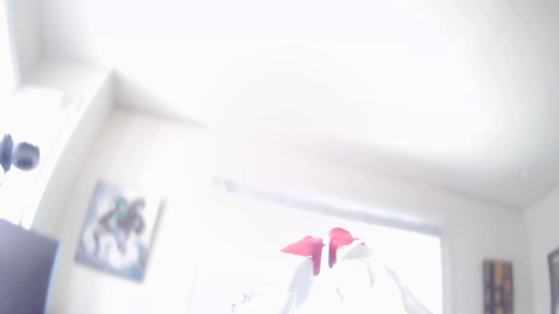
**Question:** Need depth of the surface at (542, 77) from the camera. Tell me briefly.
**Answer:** From the viewpoint of this photo, the surface at (542, 77) is 1073 mm away.

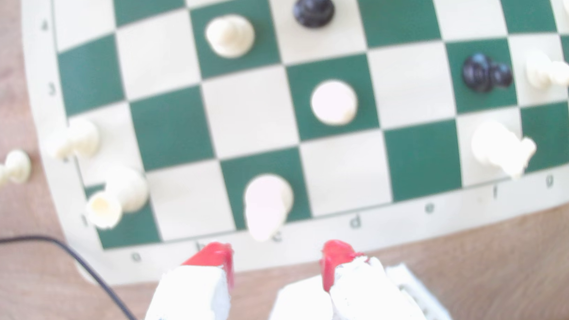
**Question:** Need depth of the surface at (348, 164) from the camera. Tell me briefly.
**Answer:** From the viewpoint of this photo, the surface at (348, 164) is 195 mm away.

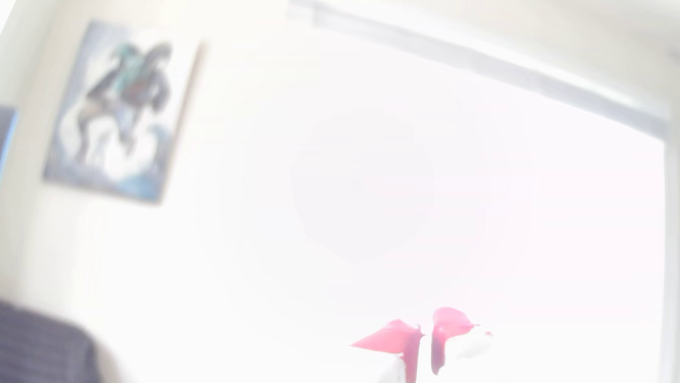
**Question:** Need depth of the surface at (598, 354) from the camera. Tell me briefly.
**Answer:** From the viewpoint of this photo, the surface at (598, 354) is 1541 mm away.

